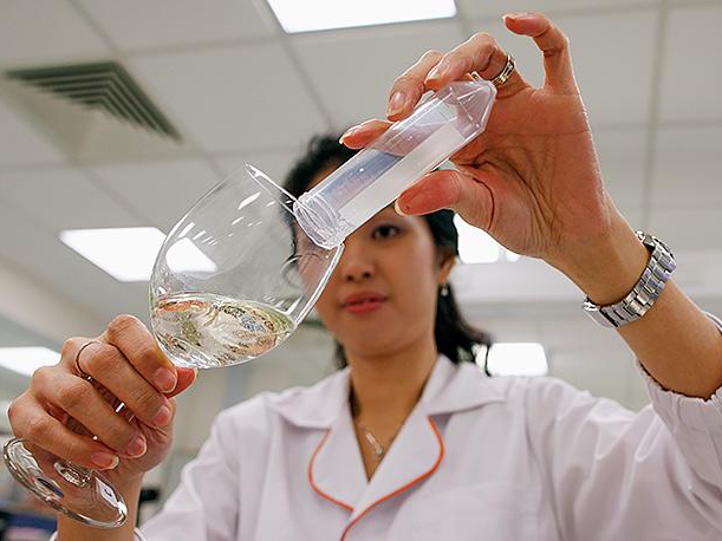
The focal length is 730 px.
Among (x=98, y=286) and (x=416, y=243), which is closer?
(x=416, y=243)

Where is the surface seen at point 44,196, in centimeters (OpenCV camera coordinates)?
(-182, -42, 420)

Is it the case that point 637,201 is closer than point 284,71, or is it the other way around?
point 284,71

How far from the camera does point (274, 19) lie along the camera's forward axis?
8.63 feet

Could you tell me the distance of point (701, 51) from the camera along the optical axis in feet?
8.65

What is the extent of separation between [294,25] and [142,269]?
10.1 ft

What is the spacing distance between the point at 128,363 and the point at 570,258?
50cm

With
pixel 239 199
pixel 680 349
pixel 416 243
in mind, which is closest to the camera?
pixel 239 199

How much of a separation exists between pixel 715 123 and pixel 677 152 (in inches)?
10.9

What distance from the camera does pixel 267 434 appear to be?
139 cm

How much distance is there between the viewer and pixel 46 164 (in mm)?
3834

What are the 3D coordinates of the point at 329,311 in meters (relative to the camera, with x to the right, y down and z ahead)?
(-0.06, 0.07, 1.33)

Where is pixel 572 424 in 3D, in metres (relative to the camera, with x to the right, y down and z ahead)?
(0.35, 0.25, 1.18)

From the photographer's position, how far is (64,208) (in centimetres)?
431

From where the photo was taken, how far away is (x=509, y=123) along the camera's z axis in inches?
32.0

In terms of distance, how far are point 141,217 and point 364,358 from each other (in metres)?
3.23

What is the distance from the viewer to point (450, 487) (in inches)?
47.2

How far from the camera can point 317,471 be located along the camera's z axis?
1275 mm

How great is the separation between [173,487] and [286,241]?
7070 millimetres

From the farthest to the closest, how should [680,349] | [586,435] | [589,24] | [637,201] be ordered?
[637,201]
[589,24]
[586,435]
[680,349]

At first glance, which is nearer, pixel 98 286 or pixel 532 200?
pixel 532 200

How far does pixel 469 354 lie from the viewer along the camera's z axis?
1.65 meters

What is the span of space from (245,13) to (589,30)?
1224 millimetres
